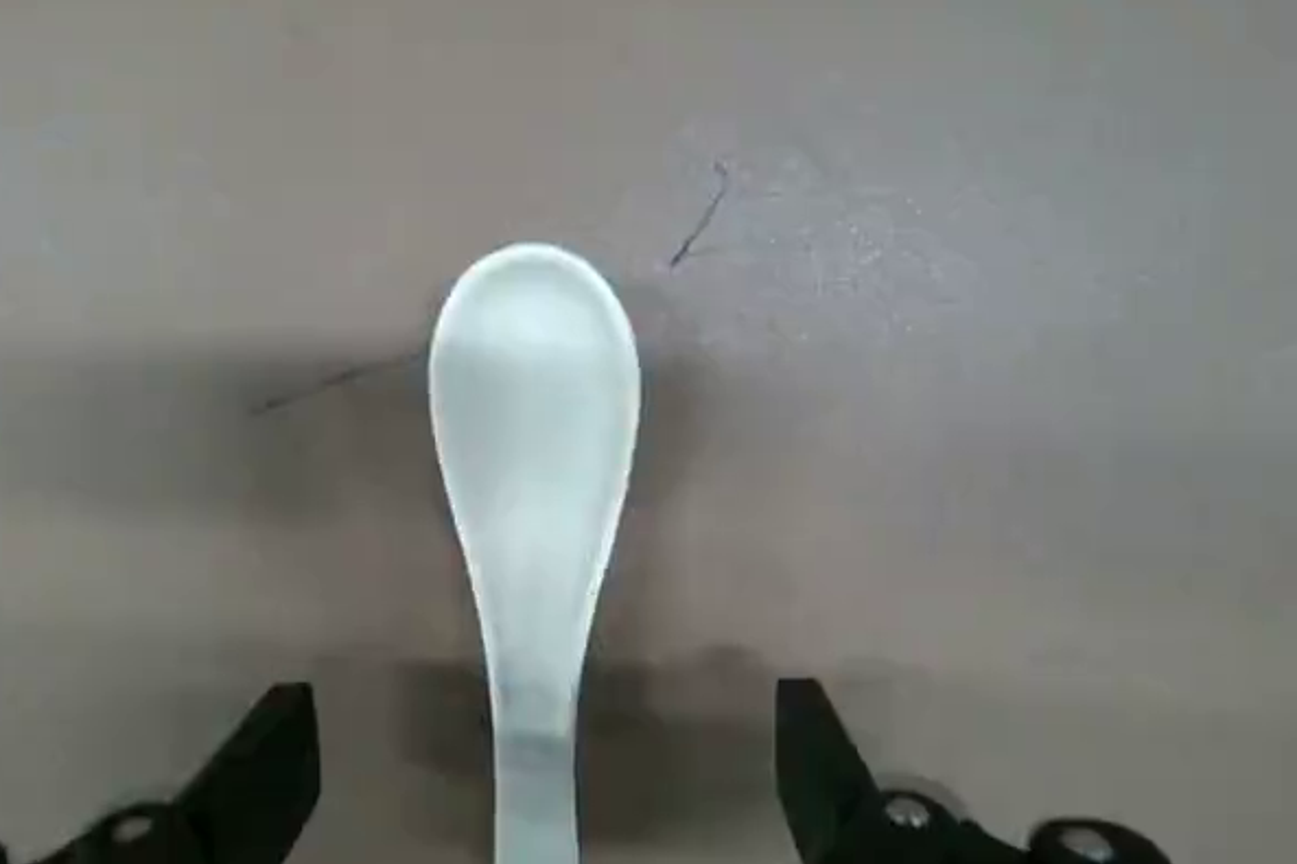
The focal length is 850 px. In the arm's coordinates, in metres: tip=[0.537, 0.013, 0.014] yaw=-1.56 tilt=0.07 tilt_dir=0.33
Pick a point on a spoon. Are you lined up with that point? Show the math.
Spoon: at (534, 438)
Going straight down, the gripper lands at: (553, 694)
Offset right in the image ≈ -0.001 m
Offset up in the image ≈ 0.048 m
Image right, in the arm's axes = (cos(yaw), sin(yaw)) = (cos(-1.56), sin(-1.56)) = (0.011, -1.000)
Image up, in the arm's axes = (-sin(yaw), cos(yaw)) = (1.000, 0.011)
Move = offset right × image right + offset up × image up = -0.001 × (0.011, -1.000) + 0.048 × (1.000, 0.011) = (0.048, 0.002) m
Target = tip + move = (0.537, 0.013) + (0.048, 0.002) = (0.585, 0.015) m
Distance to move = √(0.048² + 0.002²) = 0.048 m
Lined up (within 0.02 m)? 0.048 ≥ 0.02, so no
